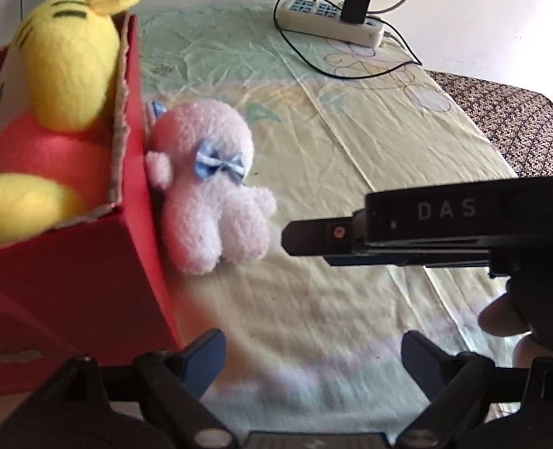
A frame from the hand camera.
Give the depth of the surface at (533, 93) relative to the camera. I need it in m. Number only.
0.877
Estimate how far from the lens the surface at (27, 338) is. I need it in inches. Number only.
4.7
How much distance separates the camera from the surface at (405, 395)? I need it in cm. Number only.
18.9
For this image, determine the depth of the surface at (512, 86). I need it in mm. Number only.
862
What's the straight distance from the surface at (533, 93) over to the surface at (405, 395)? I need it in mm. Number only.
1156
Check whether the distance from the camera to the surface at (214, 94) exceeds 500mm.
no
